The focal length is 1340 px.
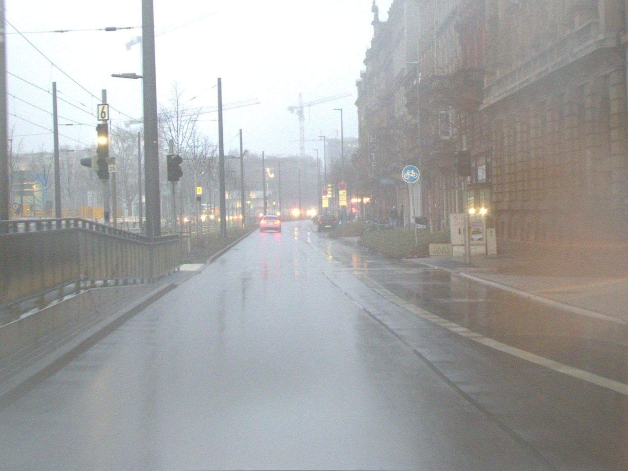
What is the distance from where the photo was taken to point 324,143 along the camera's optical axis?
46.2m

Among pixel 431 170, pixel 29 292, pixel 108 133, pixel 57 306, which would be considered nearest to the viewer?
pixel 29 292

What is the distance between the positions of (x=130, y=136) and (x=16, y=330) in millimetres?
20486

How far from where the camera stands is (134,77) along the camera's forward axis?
32494 millimetres

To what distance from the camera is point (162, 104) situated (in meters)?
32.7

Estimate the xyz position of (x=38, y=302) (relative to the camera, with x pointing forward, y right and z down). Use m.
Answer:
(15.40, -3.16, 0.76)

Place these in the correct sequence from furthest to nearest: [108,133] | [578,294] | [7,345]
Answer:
[108,133]
[578,294]
[7,345]

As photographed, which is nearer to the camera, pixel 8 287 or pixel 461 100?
pixel 8 287

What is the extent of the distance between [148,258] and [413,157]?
2152 cm

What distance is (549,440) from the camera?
30.1 feet

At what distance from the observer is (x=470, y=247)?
45.2 m

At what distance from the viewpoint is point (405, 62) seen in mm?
45887

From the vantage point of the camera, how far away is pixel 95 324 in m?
16.4

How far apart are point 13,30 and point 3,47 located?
216 millimetres

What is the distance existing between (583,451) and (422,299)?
37.5 metres

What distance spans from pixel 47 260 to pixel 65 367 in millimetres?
3014

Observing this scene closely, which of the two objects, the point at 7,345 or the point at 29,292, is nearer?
the point at 7,345

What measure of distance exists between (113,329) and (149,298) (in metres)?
4.97

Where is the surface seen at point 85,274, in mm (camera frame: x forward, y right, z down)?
(17856, -3041, 517)

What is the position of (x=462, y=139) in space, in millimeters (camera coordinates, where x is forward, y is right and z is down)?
(46043, 5061, -3268)

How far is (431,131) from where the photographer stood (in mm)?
45812

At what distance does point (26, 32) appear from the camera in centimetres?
1433

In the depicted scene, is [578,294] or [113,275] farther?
[578,294]
